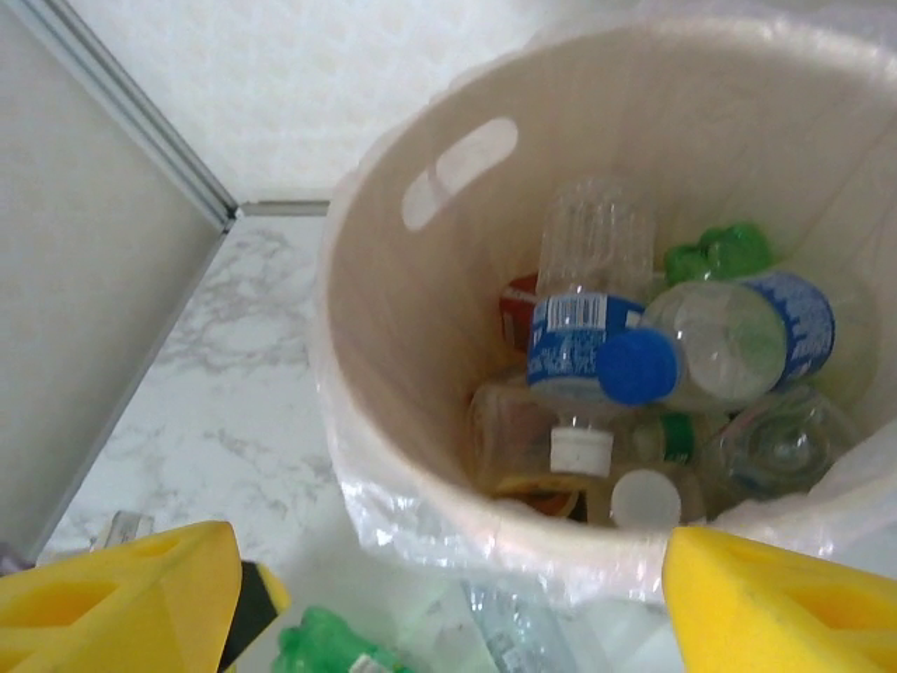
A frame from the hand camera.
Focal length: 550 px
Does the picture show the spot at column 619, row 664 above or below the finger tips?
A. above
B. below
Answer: B
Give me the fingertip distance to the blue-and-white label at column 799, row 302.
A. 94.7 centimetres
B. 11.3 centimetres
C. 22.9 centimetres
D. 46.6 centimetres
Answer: C
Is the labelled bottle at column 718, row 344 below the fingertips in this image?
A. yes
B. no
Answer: B
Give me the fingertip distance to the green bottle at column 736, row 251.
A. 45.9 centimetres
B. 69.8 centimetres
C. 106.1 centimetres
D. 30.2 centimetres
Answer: D
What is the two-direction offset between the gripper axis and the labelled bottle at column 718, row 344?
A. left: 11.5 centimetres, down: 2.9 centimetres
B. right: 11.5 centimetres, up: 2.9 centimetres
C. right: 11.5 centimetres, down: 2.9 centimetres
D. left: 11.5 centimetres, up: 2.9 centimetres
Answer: C
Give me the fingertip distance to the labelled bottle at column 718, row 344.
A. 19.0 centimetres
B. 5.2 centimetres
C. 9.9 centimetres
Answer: A
